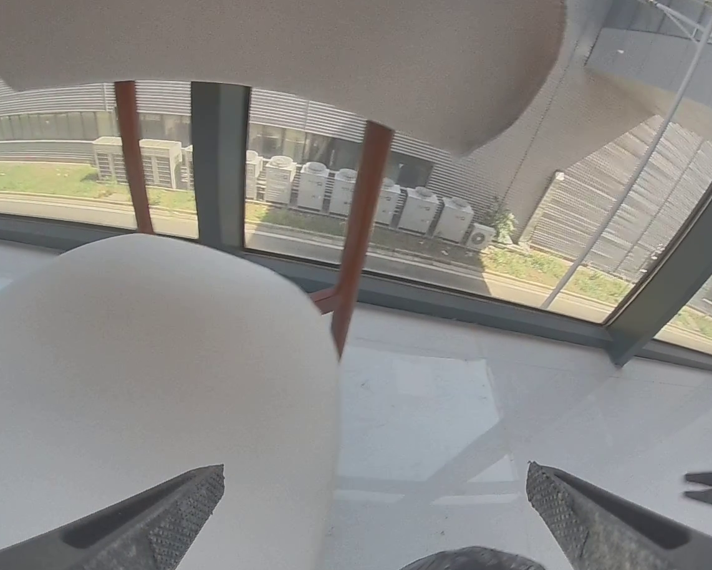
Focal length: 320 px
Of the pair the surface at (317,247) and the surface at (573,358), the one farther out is the surface at (573,358).
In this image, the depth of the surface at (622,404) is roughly 961 millimeters.
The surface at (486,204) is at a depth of 824 millimeters.
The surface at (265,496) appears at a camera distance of 181 millimeters.
